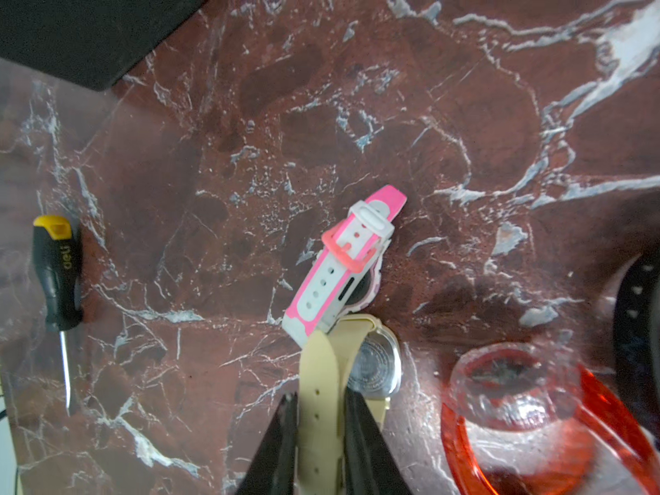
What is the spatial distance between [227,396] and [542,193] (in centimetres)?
19.8

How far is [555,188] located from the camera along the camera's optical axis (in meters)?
0.11

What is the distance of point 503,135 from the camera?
11.6 cm

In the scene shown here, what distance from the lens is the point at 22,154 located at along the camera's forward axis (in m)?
0.24

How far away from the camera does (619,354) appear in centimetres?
9.8

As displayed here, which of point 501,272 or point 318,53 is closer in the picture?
point 501,272

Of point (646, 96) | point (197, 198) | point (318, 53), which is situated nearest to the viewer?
point (646, 96)

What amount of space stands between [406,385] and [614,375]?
0.255 ft

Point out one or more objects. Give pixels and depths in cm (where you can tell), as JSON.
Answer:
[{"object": "pink watch", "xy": [347, 256], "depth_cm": 10.4}, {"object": "beige watch", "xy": [372, 364], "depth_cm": 13.6}, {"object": "red band", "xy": [459, 446]}]

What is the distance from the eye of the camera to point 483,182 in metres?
0.12

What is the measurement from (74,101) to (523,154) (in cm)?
30.6

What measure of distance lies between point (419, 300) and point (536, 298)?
4.5 cm

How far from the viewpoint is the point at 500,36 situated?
114 millimetres

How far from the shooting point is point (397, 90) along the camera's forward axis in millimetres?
129

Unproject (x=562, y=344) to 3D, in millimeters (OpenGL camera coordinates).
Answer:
(92, -36, -114)

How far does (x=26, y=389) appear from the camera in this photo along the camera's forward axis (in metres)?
0.27

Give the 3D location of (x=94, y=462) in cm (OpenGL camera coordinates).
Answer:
(-20.8, -17.7, -23.6)

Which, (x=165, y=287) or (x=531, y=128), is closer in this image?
(x=531, y=128)
